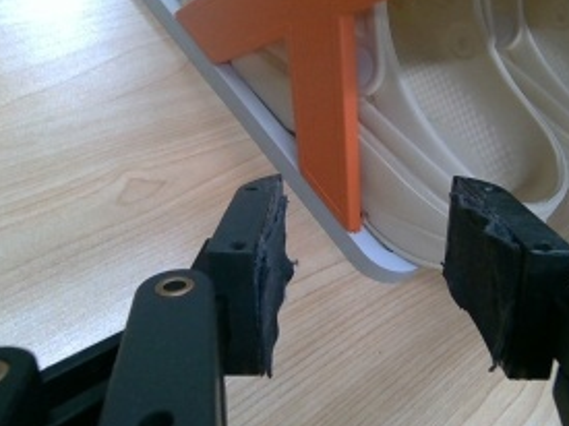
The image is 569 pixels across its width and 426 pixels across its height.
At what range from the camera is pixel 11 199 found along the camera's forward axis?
176 millimetres

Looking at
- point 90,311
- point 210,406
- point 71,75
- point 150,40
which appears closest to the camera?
point 210,406

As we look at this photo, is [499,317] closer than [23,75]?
Yes

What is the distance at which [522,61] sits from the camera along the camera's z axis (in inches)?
8.77

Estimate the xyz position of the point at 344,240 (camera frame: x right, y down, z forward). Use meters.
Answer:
(0.028, 0.013, 0.202)

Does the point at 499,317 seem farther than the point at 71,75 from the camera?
No

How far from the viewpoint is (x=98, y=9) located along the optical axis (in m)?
0.238

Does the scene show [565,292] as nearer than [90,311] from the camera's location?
Yes

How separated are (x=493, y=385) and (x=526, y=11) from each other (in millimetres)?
217

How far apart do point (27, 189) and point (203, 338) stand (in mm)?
147

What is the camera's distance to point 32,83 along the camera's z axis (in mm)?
204

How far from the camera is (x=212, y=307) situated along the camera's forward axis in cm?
7.1

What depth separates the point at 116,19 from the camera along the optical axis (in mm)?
239

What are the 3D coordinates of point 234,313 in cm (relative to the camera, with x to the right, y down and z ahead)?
(-0.9, 1.8, 8.1)

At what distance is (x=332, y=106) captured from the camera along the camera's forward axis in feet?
0.568

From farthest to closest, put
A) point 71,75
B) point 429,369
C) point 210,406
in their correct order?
point 71,75 > point 429,369 > point 210,406

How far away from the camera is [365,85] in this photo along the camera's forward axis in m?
0.173

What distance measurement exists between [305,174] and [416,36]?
0.098 m

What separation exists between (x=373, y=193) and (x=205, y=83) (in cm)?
10.7

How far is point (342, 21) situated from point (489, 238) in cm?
10.3

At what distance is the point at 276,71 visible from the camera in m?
0.204

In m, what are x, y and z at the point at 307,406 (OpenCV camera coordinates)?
(0.009, 0.072, 0.168)
